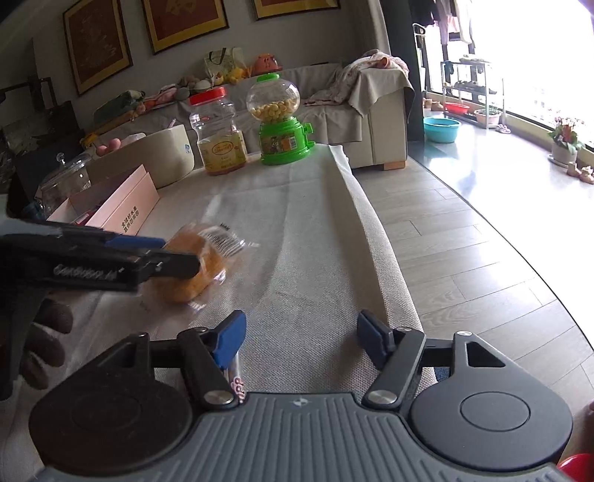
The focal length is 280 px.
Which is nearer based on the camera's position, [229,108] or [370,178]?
[229,108]

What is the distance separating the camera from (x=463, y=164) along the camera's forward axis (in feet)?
5.214

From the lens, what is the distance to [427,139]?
205.3 centimetres

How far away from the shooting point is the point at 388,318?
6.01 inches

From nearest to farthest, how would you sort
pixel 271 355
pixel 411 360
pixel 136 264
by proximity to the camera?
pixel 411 360 < pixel 136 264 < pixel 271 355

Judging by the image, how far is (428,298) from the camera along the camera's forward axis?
0.805 metres

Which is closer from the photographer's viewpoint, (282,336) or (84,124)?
(282,336)

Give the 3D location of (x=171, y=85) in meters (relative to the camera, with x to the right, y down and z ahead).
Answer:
(-1.049, -1.347, 1.772)

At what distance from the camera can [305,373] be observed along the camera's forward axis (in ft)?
0.473

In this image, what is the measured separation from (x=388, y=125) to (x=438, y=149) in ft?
2.241

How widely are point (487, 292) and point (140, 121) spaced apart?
250.0 cm

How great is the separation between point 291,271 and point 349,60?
227.2 centimetres

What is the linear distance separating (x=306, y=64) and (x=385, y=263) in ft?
7.344

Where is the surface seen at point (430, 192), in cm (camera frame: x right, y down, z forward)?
(68.3, -31.0, 132.5)

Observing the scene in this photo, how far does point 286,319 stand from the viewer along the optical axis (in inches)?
7.04

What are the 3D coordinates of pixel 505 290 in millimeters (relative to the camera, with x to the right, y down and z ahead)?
(692, 134, 743)

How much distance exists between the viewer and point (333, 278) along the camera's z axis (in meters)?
0.201

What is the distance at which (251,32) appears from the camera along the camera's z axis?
5.504ft

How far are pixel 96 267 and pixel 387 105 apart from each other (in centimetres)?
162.8

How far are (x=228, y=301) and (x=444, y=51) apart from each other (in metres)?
3.807

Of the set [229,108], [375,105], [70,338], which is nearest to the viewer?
[70,338]

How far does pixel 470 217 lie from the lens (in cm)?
109.6

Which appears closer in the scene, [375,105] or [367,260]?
[367,260]
